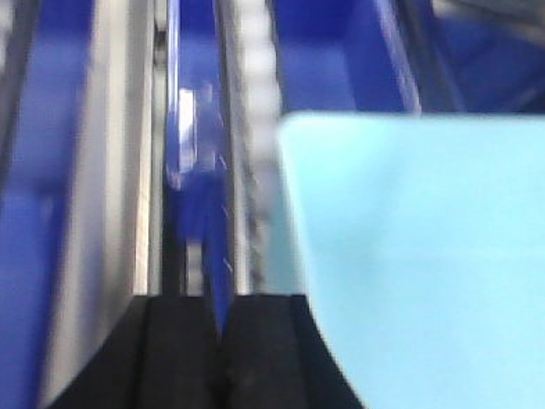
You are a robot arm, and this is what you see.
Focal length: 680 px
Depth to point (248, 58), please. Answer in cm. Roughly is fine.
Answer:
I'd estimate 44cm.
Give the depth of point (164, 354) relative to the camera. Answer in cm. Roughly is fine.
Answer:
10cm or so.
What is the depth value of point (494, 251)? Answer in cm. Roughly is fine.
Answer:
37cm.
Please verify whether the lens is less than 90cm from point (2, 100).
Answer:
Yes.
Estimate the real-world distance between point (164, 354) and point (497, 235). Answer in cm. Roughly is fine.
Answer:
Best guess: 29cm.
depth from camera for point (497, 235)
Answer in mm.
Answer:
The camera is 361mm from point (497, 235).
